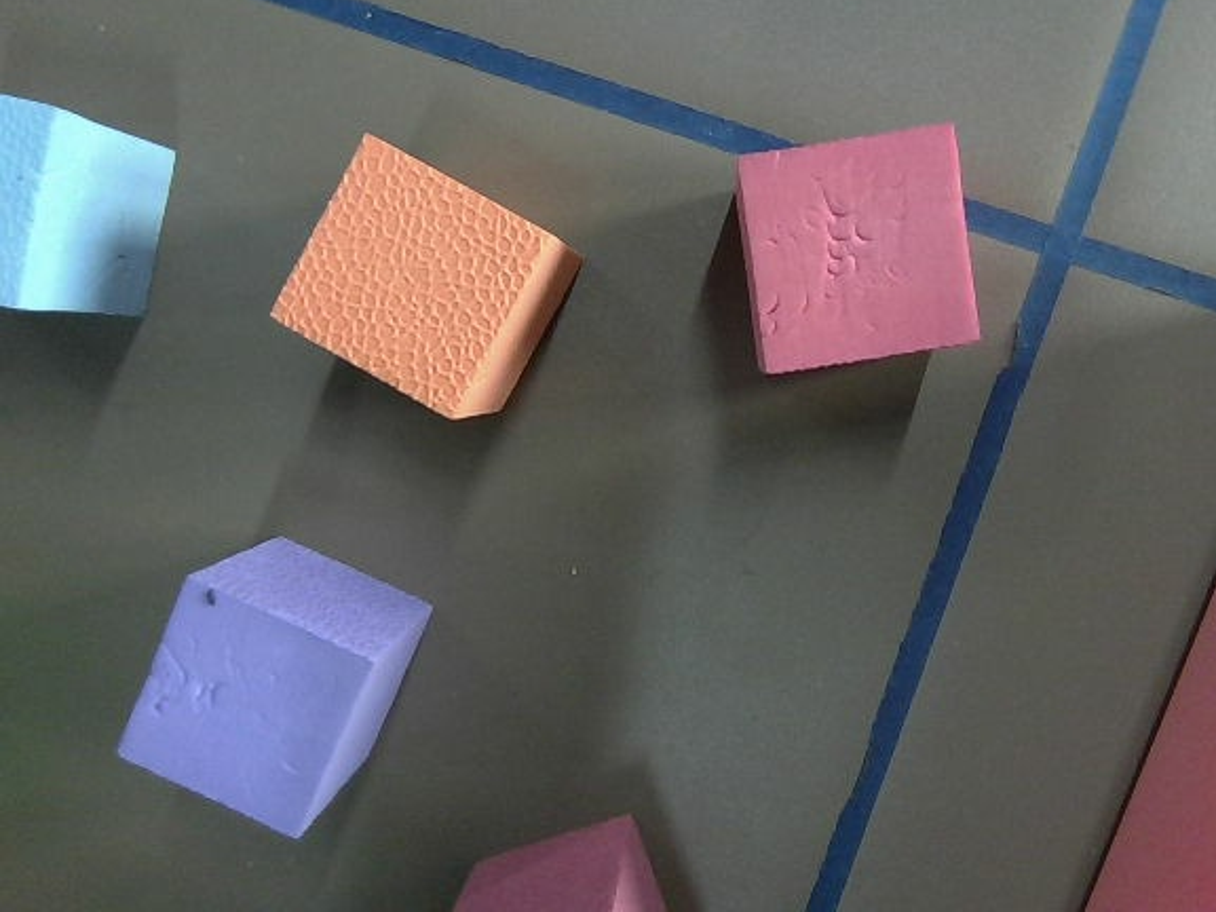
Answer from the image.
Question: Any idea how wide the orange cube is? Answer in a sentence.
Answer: The orange cube is approximately 7.6cm in width.

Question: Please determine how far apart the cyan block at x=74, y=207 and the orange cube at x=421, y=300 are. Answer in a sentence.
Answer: In the real scene, the cyan block and the orange cube are separated by 11.5cm, point to point.

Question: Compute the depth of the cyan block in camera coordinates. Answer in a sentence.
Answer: The cyan block has a depth from the camera of 29.3cm.

